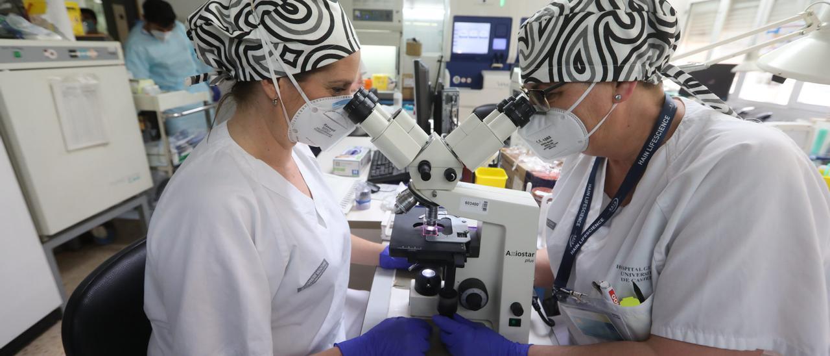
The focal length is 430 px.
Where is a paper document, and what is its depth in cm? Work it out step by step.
Position in the image: (80, 110)
Opposite edges: (71, 76), (88, 146)
Apparent span = √((88 − 71)² + (146 − 76)²) = 72 px
Real span ≈ 27.8 cm
Depth = focal length × real span / apparent span = 430 × 27.8 / 72 = 166.0 cm
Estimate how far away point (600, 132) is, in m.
0.803
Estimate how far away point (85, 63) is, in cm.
167.3
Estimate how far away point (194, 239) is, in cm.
66.7
